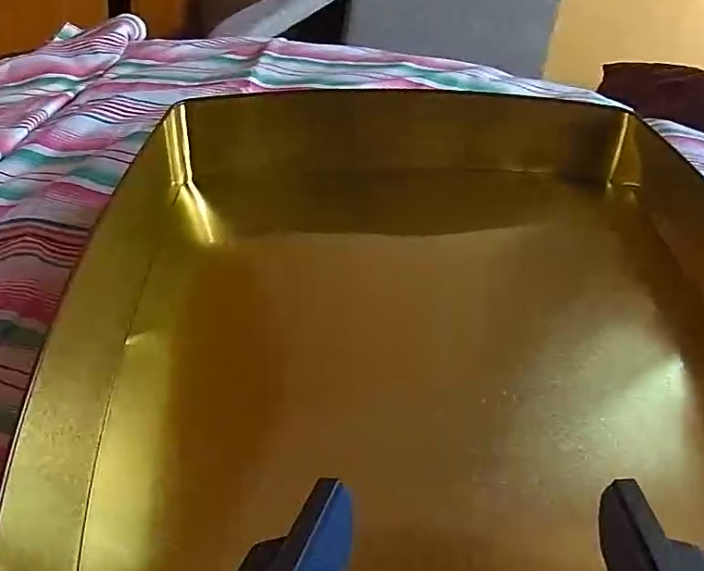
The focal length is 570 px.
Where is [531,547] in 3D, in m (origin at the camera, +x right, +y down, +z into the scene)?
(0.054, 0.083, 0.160)

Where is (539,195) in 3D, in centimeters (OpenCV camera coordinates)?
(10.6, -5.3, 31.2)

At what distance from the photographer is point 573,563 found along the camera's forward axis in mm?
154

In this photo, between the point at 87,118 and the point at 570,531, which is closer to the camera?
the point at 570,531

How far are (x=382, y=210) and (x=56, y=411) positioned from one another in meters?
0.194

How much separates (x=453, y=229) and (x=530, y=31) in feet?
2.598

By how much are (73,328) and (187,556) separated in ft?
0.272

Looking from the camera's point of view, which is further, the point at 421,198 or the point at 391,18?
the point at 391,18

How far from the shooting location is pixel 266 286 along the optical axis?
0.255 m

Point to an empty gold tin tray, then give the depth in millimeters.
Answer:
(115,341), 217 millimeters

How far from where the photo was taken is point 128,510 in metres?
0.169

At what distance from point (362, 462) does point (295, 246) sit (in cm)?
12.3

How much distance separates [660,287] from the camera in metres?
0.251

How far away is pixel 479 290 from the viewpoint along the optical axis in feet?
0.824

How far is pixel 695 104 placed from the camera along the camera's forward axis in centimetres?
51.4

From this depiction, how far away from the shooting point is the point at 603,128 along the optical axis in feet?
1.034

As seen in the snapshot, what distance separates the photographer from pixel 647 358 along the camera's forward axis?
216 millimetres

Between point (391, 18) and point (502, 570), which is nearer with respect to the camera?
point (502, 570)
